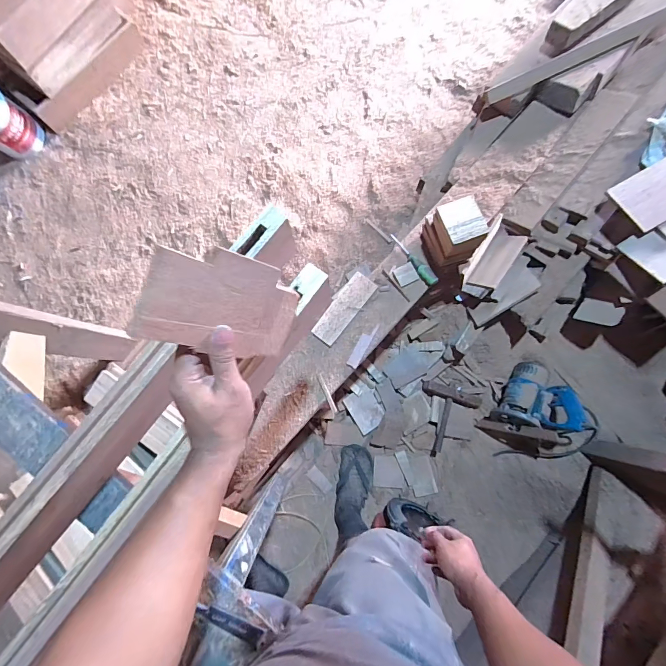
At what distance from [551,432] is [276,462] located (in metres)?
0.83

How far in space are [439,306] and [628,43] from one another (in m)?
0.86

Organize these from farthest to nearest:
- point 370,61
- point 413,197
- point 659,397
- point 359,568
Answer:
1. point 370,61
2. point 413,197
3. point 659,397
4. point 359,568

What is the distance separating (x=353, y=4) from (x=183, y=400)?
5.932ft

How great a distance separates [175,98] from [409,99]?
0.90 meters

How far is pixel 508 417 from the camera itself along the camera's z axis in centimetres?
116.8

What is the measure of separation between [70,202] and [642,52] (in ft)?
6.33

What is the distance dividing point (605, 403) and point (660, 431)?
0.459ft

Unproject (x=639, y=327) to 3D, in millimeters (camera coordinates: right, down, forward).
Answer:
(847, -15, 1041)

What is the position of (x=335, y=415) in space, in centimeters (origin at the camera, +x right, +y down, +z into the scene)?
(0.9, 27.7, 126.7)

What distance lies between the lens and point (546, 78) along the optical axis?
106.8cm

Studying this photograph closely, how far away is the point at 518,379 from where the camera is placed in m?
1.17

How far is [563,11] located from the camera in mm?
1067

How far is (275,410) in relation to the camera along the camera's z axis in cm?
100.4

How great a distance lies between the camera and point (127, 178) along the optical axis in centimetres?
141.1

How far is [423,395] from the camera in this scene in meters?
1.26

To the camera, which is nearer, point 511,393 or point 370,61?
point 511,393

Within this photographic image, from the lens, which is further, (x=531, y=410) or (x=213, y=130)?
(x=213, y=130)

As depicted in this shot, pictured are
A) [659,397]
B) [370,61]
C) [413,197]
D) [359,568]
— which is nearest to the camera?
[359,568]

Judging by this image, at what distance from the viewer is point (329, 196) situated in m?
1.41

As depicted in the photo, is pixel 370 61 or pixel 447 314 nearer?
pixel 447 314

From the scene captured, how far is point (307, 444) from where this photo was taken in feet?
4.17

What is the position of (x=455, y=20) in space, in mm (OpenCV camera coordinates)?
(486, -1234, 1490)
